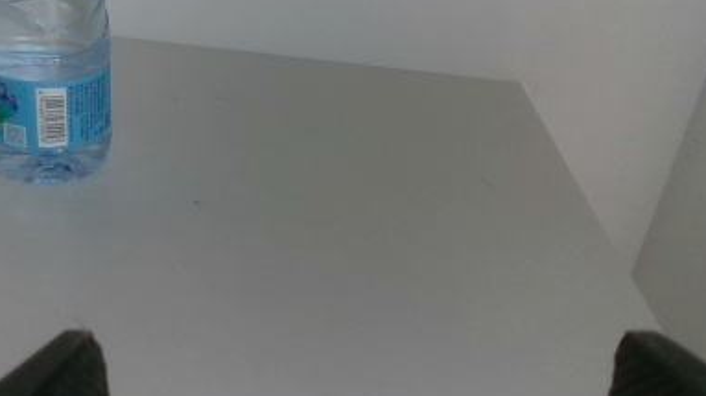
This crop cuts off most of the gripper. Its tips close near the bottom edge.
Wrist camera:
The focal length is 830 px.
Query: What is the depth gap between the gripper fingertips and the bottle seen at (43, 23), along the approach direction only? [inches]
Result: approximately 11.9 inches
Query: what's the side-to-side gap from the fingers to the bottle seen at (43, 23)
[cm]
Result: 14.1 centimeters left
